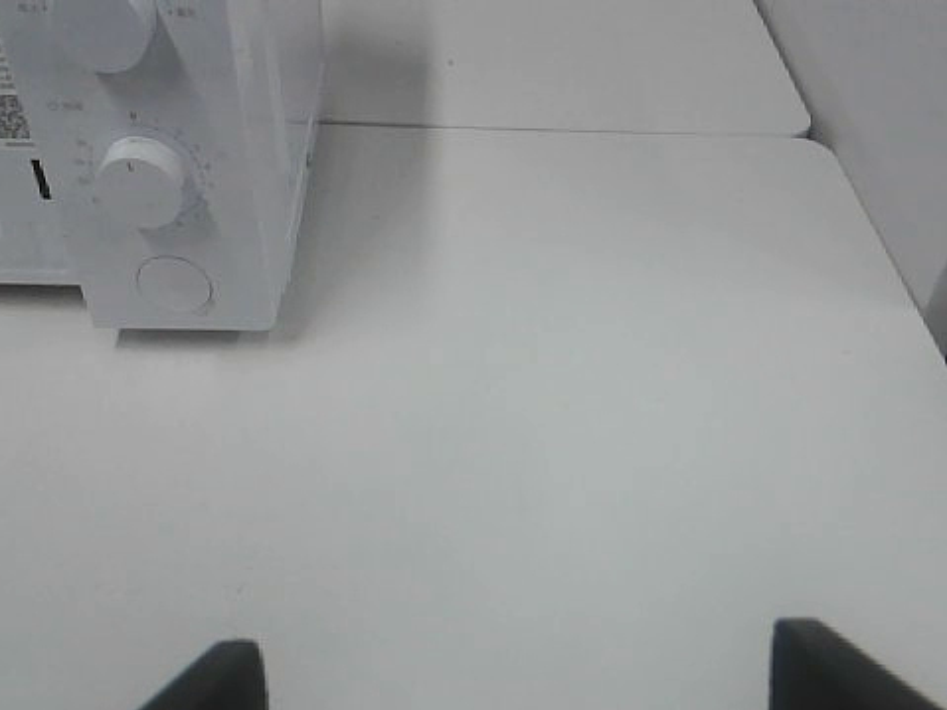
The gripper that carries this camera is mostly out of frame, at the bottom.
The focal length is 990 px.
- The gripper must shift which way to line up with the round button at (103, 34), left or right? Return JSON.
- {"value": "left"}
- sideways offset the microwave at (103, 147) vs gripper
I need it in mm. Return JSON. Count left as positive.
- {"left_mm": 167}
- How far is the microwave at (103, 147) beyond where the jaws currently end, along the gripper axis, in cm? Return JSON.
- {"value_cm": 35.1}
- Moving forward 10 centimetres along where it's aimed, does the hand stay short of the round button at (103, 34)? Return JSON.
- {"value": true}
